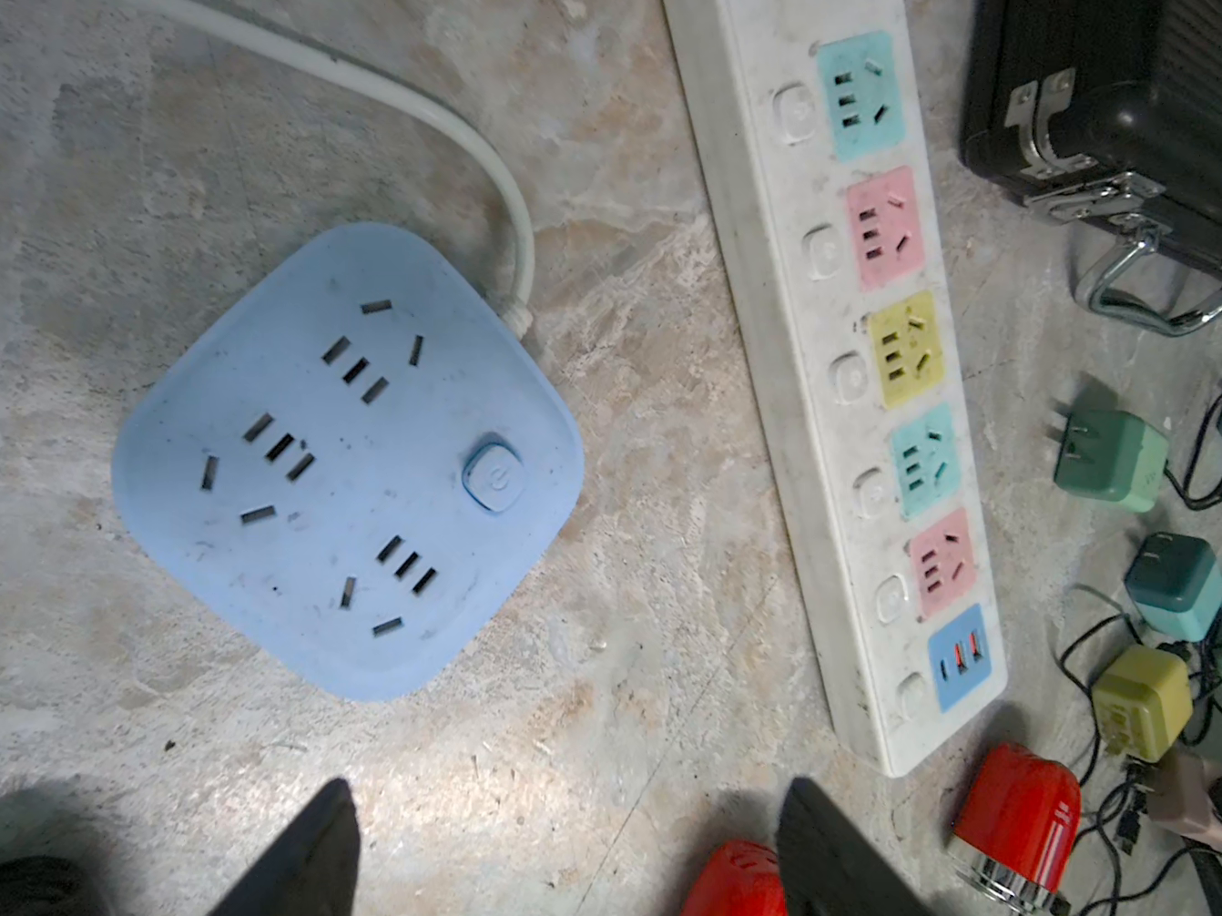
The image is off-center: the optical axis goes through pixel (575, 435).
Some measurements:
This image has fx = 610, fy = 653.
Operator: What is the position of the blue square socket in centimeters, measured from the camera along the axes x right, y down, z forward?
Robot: -5.5, 0.3, 15.3
